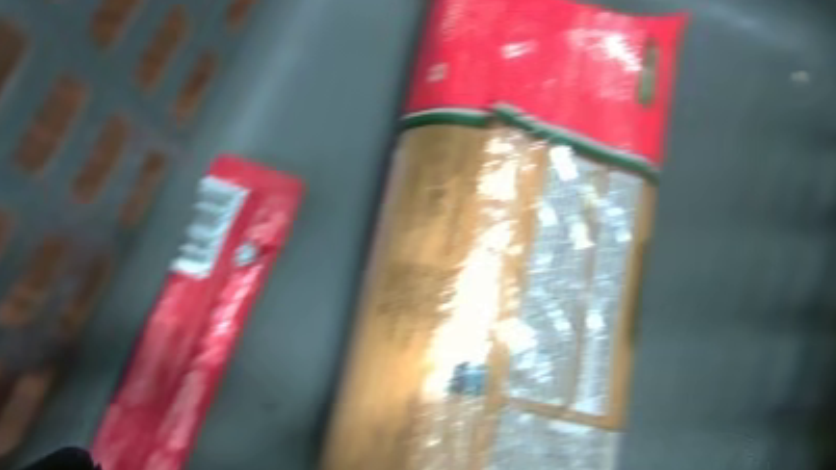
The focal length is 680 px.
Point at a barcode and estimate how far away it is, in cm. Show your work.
Pixel: (219, 204)
Endpoints: (187, 274), (226, 182)
Apparent span = √((226 - 187)² + (274 - 182)²) = 100 px
Real span ≈ 3.3 cm
Depth = focal length × real span / apparent span = 680 × 3.3 / 100 = 22.4 cm
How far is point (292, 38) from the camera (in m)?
0.24
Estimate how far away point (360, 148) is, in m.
0.24
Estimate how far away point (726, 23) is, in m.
0.25
